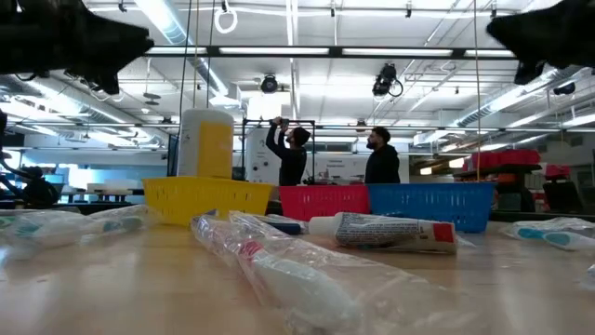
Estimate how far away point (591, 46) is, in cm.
34.6
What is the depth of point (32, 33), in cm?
35.5
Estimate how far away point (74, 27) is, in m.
0.348
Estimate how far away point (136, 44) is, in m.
0.416
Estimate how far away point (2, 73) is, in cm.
37.1
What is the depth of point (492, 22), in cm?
38.2
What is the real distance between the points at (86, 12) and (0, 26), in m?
0.096
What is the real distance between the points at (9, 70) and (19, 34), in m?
0.048
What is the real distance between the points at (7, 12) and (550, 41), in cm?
65.2
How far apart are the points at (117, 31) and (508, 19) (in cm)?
48.4
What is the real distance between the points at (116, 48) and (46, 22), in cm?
10.7
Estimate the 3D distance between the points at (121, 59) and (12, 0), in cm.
14.2
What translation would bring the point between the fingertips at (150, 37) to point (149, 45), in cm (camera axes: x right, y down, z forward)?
-0.6, 0.6, 0.9
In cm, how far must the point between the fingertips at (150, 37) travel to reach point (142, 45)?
1.7
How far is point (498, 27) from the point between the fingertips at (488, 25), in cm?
1.8
